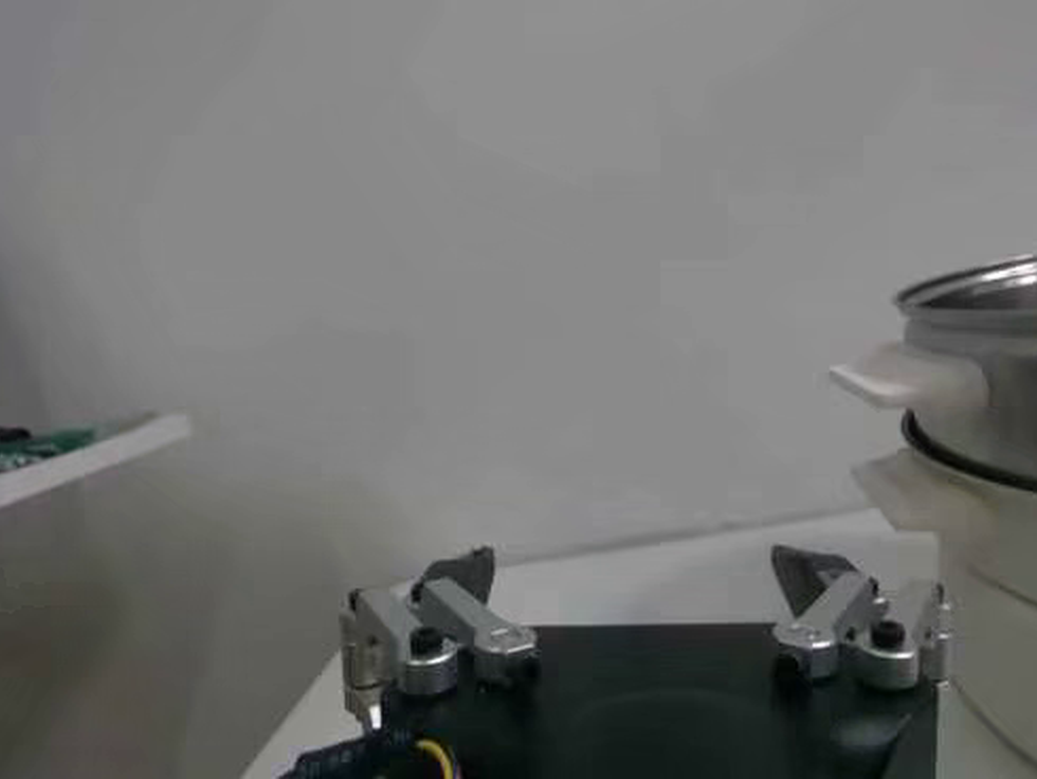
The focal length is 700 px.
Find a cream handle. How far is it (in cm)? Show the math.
Position in the image: (904, 377)
Edges: (830, 371), (984, 381)
Apparent size = √((984 − 830)² + (381 − 371)²) = 154 px
Actual size ≈ 7.5 cm
Depth = focal length × actual size / apparent size = 700 × 7.5 / 154 = 34.1 cm
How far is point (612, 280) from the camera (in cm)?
64.7
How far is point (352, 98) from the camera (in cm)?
63.6
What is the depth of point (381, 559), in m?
0.73
